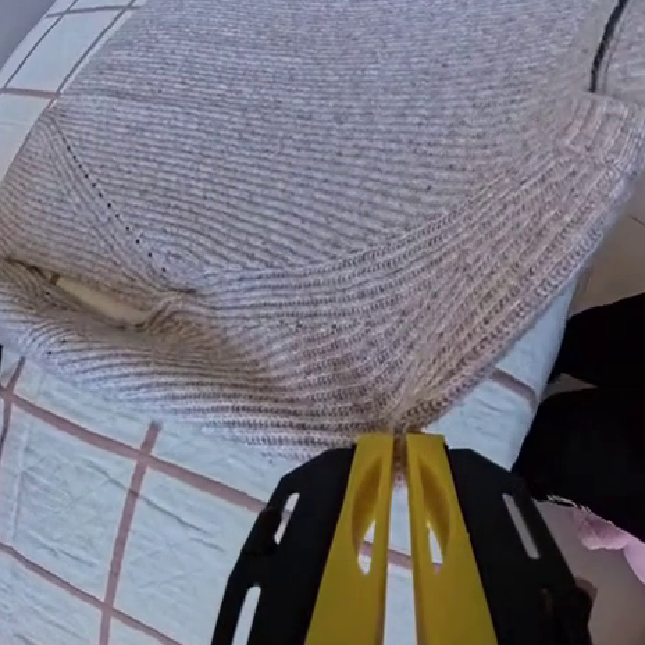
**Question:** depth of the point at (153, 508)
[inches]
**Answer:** 14 in

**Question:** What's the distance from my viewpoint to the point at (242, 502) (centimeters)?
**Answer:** 34 cm

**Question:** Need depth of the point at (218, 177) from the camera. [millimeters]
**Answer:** 397 mm

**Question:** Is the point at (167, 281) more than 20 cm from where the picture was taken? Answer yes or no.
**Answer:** yes

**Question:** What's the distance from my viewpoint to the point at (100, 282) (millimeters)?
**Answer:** 402 mm

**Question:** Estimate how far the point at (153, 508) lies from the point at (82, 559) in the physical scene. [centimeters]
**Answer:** 14 cm

